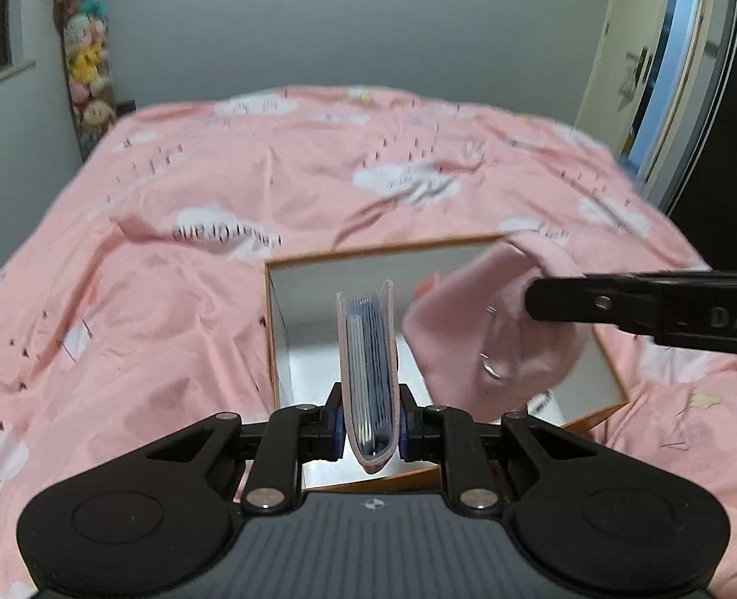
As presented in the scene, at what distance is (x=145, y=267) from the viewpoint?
40.9 cm

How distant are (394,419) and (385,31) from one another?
83.77 inches

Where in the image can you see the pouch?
(459,341)

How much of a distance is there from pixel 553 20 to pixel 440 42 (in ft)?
2.615

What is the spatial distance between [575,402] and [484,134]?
2.899ft

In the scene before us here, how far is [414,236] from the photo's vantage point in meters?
0.559

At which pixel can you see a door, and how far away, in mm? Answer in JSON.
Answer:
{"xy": [622, 69], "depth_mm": 1394}

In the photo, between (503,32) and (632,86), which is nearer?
(632,86)

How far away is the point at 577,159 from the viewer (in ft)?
2.818

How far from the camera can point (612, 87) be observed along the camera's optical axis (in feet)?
5.094

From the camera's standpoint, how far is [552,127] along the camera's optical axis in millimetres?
1017

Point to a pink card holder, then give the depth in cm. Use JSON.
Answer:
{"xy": [369, 370], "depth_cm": 12.7}

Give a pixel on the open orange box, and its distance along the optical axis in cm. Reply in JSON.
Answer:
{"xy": [386, 251], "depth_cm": 35.5}

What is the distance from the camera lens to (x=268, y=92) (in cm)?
103.2

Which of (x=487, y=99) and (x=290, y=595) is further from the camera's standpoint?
(x=487, y=99)

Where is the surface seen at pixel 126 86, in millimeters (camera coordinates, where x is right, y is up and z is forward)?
(-1365, 1209, 1446)

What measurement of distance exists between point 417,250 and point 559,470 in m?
0.311

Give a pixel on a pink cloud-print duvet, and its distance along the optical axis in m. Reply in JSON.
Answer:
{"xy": [186, 282], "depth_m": 0.412}

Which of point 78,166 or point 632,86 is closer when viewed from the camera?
point 632,86

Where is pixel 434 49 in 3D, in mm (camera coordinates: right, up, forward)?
(374, 1440, 1719)

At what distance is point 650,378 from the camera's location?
1.048 feet

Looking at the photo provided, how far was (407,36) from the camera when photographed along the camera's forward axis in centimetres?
164.5
